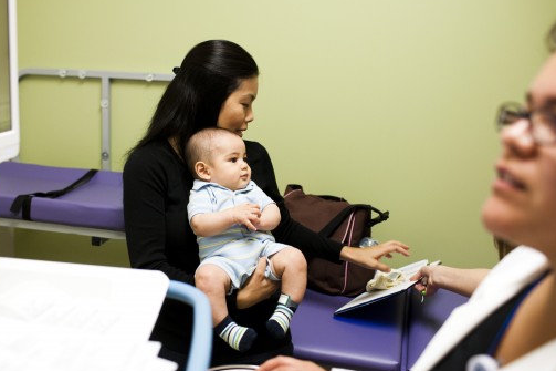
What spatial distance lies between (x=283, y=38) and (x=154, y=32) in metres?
0.58

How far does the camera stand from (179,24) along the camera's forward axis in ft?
7.60

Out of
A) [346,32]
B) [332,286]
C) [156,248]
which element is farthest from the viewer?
[346,32]

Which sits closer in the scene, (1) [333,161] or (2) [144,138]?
(2) [144,138]

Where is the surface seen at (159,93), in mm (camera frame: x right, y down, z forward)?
(-532, -413, 2382)

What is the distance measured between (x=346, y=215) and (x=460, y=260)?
73 cm

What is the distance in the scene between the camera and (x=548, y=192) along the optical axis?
0.58 metres

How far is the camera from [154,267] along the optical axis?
4.40 ft

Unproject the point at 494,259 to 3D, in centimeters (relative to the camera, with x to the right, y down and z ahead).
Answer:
(94, 32, 236)

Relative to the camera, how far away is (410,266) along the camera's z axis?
1.90m

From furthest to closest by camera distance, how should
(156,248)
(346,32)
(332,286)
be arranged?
(346,32)
(332,286)
(156,248)

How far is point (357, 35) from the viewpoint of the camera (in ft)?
7.33

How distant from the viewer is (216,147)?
1.45m

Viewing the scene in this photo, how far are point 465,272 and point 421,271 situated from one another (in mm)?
141

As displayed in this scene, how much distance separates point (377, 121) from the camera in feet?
7.52

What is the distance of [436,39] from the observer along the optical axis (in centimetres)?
221

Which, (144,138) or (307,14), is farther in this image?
(307,14)

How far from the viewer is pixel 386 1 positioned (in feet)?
7.20

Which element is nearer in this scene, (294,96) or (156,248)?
(156,248)

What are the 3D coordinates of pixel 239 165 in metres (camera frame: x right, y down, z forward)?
(-0.11, -0.06, 1.47)

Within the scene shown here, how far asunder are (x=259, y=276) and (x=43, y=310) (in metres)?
0.72

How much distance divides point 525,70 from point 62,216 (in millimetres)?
1865

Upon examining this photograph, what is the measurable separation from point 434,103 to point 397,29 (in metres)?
0.35
